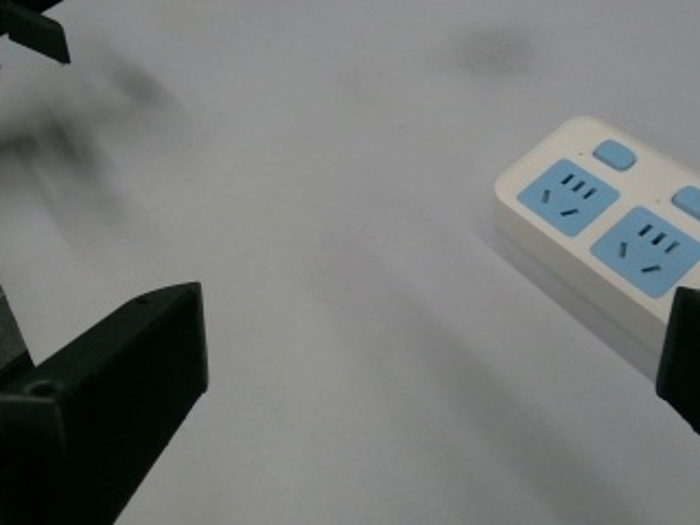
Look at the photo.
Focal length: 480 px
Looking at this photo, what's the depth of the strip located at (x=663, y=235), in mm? Maybe 193 millimetres.
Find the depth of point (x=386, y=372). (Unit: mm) 226 millimetres or so.
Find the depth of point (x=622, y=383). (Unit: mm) About 194 millimetres.
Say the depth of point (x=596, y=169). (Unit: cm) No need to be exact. Point (x=596, y=169) sits about 22 centimetres away.
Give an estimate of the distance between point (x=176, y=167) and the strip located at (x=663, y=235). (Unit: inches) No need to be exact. Approximately 12 inches.
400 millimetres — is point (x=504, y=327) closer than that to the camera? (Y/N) Y
